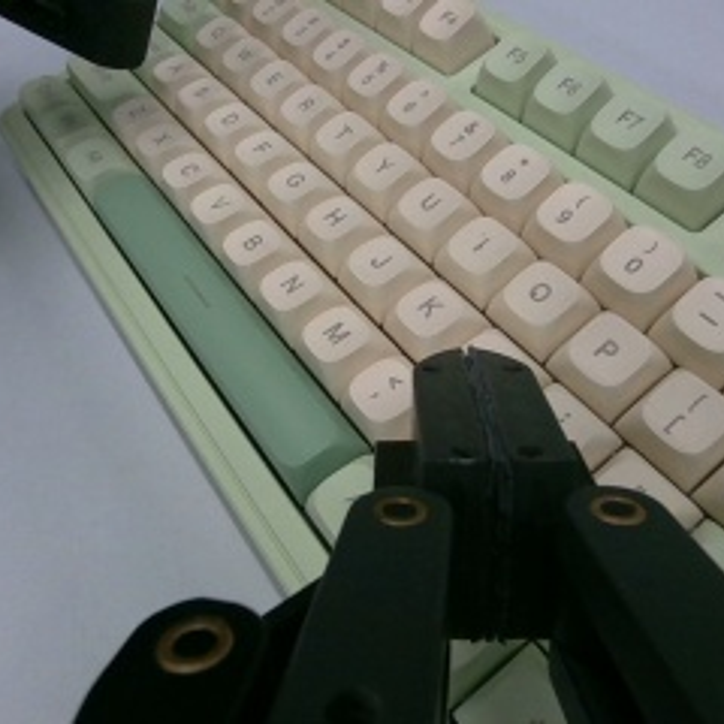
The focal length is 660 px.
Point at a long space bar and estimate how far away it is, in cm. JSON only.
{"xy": [309, 444], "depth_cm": 13.1}
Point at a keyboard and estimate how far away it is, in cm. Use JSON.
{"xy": [369, 188], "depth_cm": 16.4}
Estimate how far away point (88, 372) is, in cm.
18.7
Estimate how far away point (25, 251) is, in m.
0.22
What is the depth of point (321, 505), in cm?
12.3
